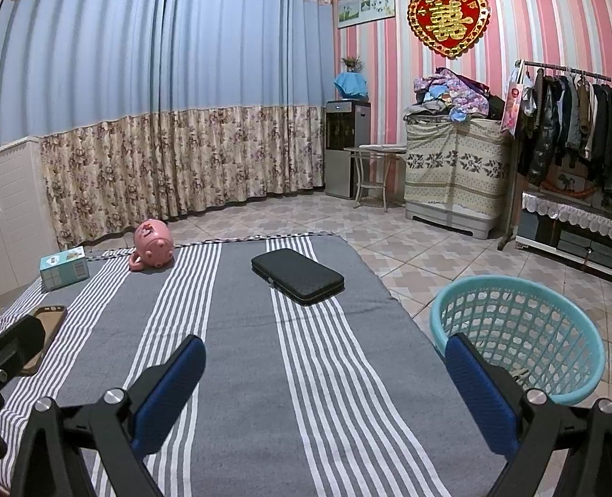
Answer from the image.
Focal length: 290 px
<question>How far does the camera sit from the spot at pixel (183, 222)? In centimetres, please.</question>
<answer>236.2</answer>
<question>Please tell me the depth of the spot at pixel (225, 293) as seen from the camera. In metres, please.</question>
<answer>0.410</answer>
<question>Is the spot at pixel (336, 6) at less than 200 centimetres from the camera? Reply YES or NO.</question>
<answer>NO</answer>
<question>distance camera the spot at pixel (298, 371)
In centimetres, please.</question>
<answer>26.9</answer>
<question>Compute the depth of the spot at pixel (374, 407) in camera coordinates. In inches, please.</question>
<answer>8.7</answer>
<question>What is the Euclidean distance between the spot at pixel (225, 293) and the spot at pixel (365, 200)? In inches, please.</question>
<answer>100.6</answer>
